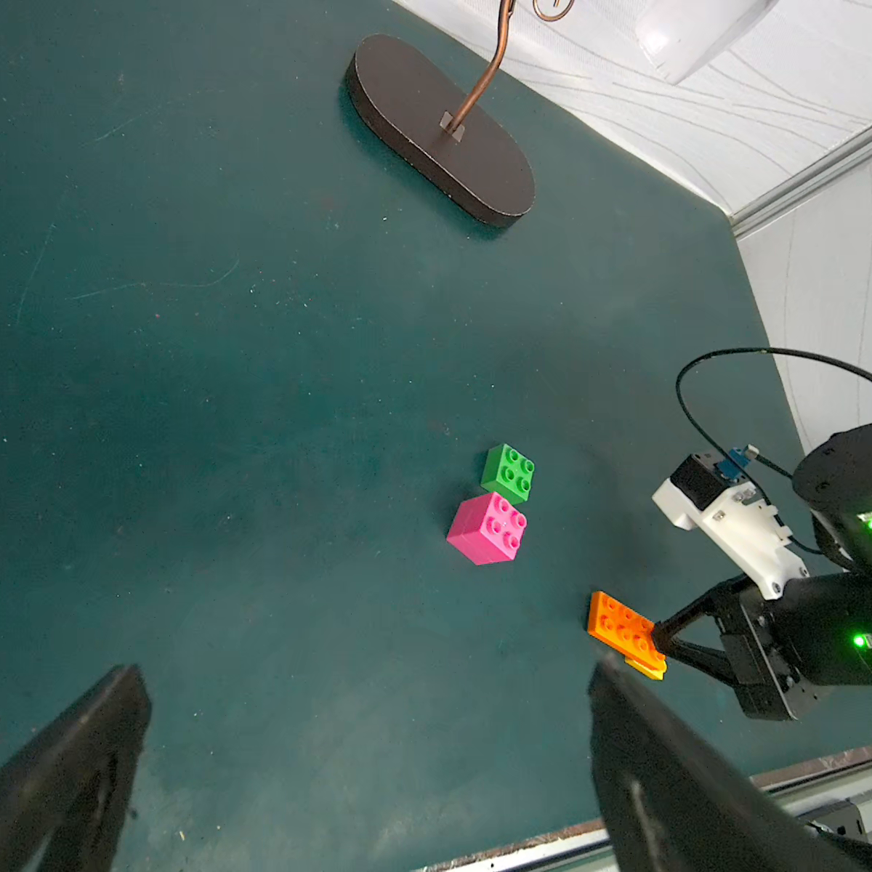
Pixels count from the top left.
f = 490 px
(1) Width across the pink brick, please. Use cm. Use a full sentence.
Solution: A grasp on the pink brick requires a jaw opening of about 4.5 centimetres.
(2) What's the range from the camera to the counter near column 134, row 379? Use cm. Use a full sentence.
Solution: The counter lies at roughly 27.7 centimetres from the camera.
